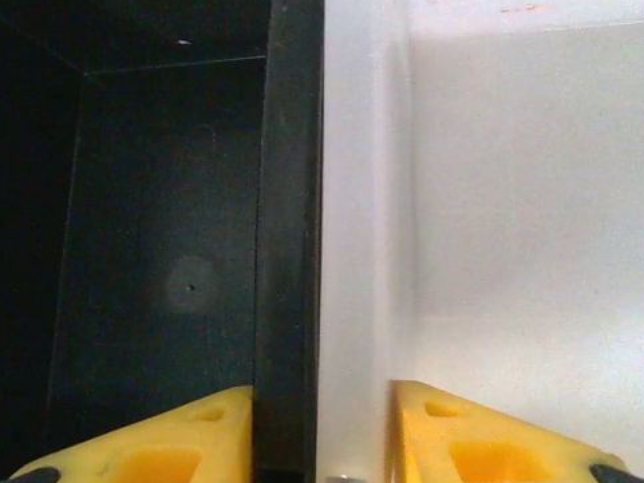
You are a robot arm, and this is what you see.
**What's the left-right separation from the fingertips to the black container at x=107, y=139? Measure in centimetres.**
7.7 cm left

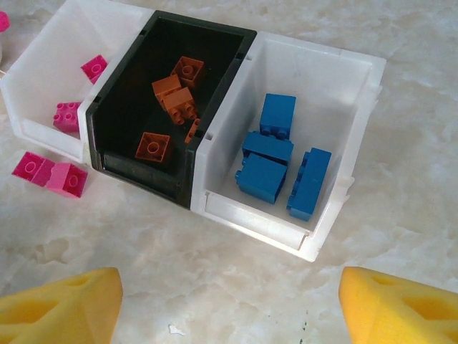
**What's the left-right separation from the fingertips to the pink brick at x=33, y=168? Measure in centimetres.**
22.6 cm left

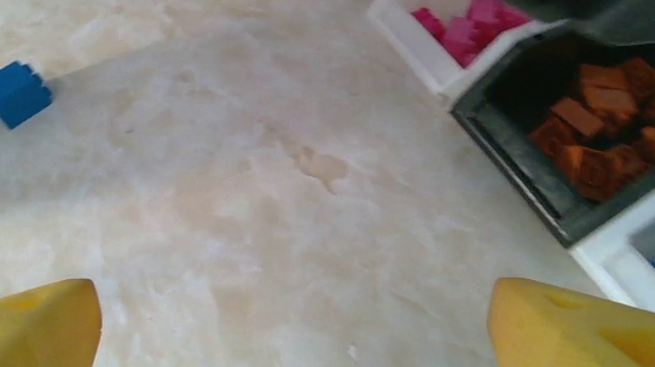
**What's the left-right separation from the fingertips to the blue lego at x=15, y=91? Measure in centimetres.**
21.4 cm left

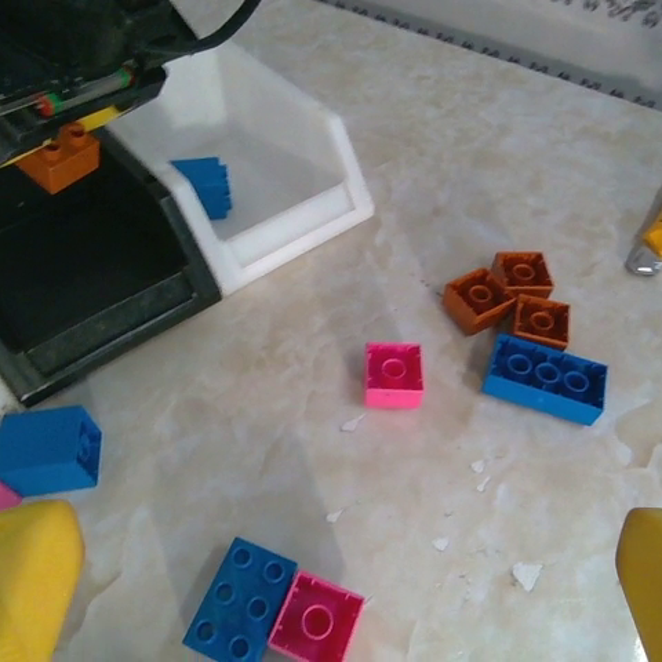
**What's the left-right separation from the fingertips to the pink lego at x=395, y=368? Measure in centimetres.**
2.7 cm right

